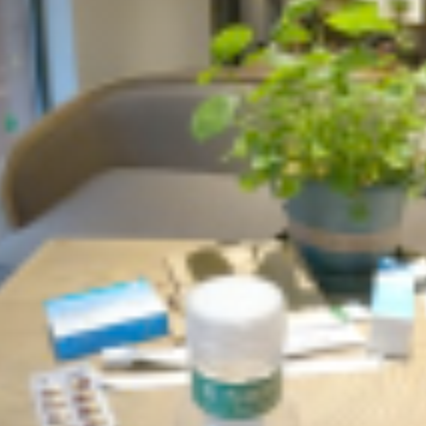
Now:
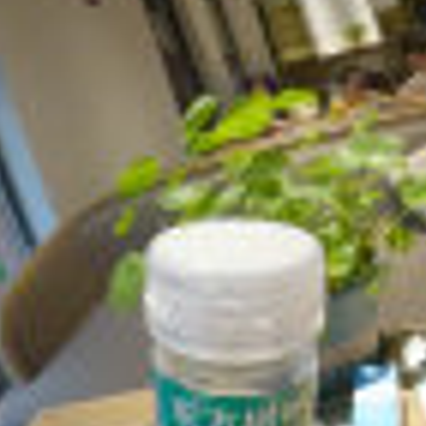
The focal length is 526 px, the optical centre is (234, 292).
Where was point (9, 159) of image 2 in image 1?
[47, 20]
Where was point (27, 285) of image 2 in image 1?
[39, 137]
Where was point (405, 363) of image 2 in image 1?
[412, 274]
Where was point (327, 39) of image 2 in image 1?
[370, 4]
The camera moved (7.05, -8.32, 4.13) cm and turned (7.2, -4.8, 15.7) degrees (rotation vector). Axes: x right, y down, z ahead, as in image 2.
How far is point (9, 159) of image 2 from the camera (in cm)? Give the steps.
Same point in image 1: (47, 20)
Lens distortion: too large to triangulate
Depth by eye: about 166.7 cm
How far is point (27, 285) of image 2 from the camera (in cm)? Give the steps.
Same point in image 1: (39, 137)
Lens distortion: too large to triangulate
Depth by eye: about 128.5 cm
